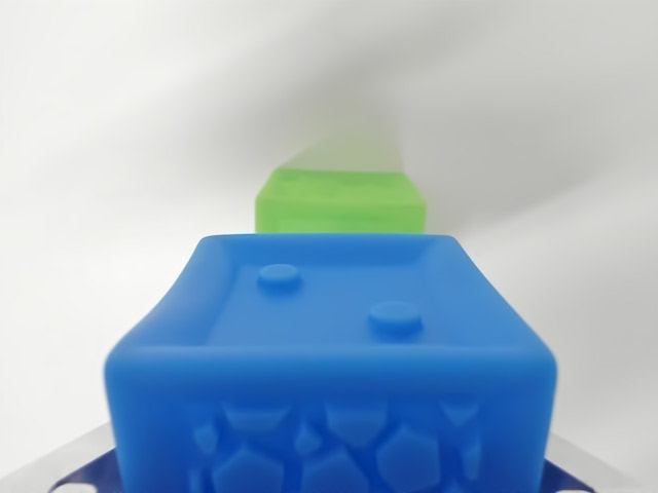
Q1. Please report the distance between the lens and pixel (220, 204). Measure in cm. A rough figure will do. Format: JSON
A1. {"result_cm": 22}

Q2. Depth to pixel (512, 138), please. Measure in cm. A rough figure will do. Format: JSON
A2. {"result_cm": 21}

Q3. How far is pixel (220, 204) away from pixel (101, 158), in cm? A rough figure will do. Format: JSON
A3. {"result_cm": 5}

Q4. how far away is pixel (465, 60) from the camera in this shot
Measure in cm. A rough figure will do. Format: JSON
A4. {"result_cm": 20}

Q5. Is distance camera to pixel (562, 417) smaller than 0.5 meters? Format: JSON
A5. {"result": true}

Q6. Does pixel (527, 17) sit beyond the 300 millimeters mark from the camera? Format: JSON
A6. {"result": false}

